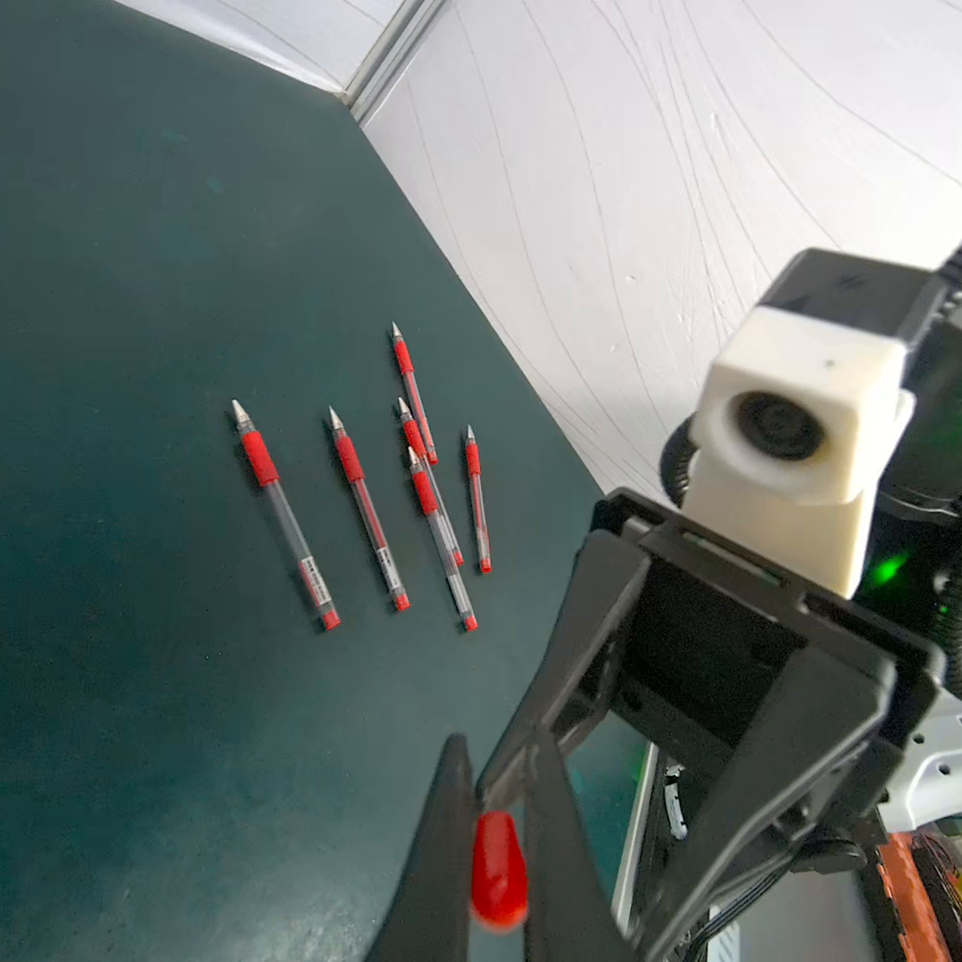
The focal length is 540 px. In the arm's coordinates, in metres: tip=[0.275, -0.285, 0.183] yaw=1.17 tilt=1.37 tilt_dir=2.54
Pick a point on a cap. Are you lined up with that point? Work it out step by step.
Cap: pixel (498, 870)
Spot straight below the gripper: (124, 916)
Error right in the image ≈ -0.004 m
Error up in the image ≈ -0.015 m, after correcting for the viewing angle (in raw pixels, the point is above the landing spot)
Image right, in the arm's axes = (cos(yaw), sin(yaw)) = (cos(1.17), sin(1.17)) = (0.390, 0.921)
Image up, in the arm's axes = (-sin(yaw), cos(yaw)) = (-0.921, 0.390)
Move = error right × image right + error up × image up = -0.004 × (0.390, 0.921) + (-0.015) × (-0.921, 0.390) = (0.012, -0.010) m
New position = tip + move = (0.275, -0.285) + (0.012, -0.010) = (0.287, -0.295) m
Length of the move = √(0.012² + (-0.010)²) = 0.016 m
Lined up (within 0.02 m)? 0.016 < 0.02, so yes
